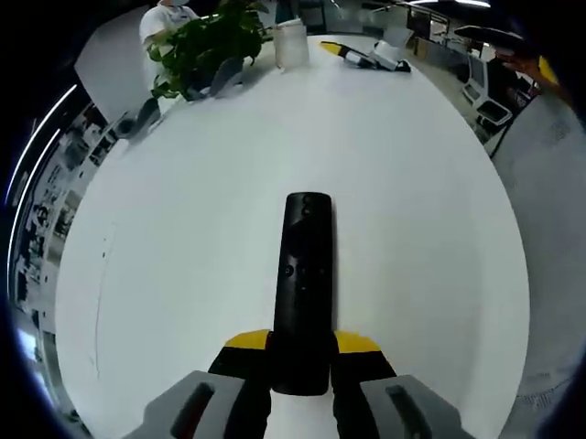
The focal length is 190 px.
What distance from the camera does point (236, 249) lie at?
16.5 cm

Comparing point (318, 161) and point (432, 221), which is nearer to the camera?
point (432, 221)

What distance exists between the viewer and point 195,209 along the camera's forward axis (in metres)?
0.191

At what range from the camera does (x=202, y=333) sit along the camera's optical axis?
136 mm

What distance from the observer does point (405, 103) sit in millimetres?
234

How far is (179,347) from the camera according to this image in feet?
0.431

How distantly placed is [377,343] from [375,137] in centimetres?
21.6

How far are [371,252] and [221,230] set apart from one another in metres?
0.138

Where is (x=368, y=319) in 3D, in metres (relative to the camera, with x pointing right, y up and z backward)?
(0.048, -0.064, -0.127)

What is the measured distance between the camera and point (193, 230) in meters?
0.180

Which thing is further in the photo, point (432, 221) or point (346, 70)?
point (346, 70)

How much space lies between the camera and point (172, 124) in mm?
313

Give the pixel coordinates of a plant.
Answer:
[206,46]

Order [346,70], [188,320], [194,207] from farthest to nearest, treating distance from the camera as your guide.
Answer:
[346,70] → [194,207] → [188,320]

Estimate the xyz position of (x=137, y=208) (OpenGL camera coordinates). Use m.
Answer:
(-0.255, 0.039, -0.216)

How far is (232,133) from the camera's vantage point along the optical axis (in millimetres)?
243

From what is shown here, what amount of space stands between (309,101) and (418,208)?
9.17 inches

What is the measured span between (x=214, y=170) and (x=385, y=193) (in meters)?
0.195

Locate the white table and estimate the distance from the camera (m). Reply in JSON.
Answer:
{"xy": [183, 238], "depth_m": 0.178}

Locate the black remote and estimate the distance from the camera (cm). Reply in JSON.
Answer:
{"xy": [304, 283], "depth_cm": 11.6}
